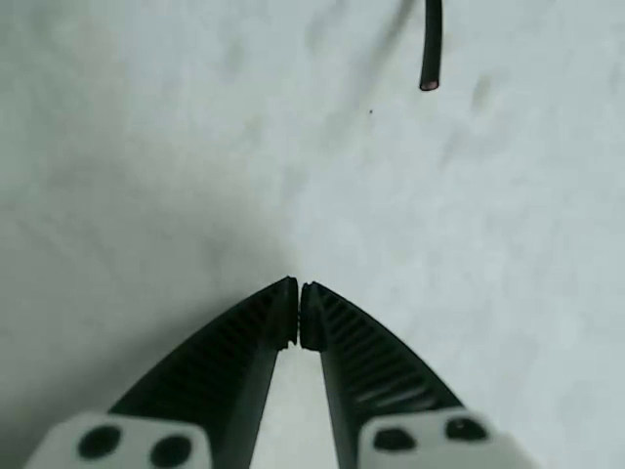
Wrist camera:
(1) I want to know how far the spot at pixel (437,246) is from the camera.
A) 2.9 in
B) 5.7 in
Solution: B) 5.7 in
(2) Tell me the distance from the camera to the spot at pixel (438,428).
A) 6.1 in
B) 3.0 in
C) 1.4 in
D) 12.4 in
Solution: B) 3.0 in
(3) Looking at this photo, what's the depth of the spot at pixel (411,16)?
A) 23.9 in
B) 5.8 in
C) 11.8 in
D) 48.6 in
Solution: B) 5.8 in
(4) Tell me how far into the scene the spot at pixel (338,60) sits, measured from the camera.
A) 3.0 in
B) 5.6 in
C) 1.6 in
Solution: B) 5.6 in
